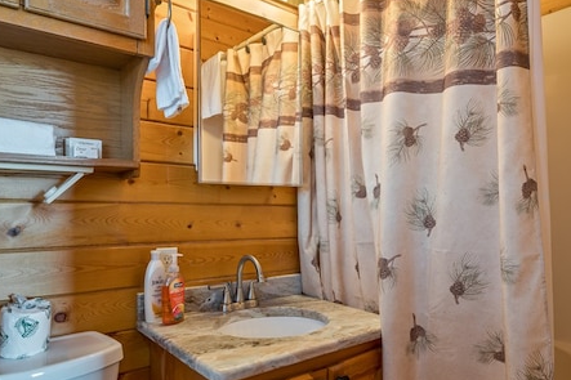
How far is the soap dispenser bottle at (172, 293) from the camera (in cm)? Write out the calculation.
Endpoints: (172, 253), (172, 324)
Physical span ≈ 22.0 cm
Apparent span = 324 − 253 = 71 px
Focal length ≈ 390 px
Depth = focal length × physical span ÷ apparent span = 390 × 22.0 ÷ 71 = 120.8 cm
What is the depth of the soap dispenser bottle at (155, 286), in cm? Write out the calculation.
Endpoints: (156, 248), (150, 323)
Physical span ≈ 23.2 cm
Apparent span = √((156 − 150)² + (323 − 248)²) = 75 px
Depth = focal length × physical span ÷ apparent span = 390 × 23.2 ÷ 75 = 120.6 cm
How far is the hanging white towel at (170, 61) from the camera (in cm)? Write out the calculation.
Endpoints: (158, 24), (174, 116)
Physical span ≈ 27.3 cm
Apparent span = √((174 − 158)² + (116 − 24)²) = 93 px
Depth = focal length × physical span ÷ apparent span = 390 × 27.3 ÷ 93 = 114.5 cm
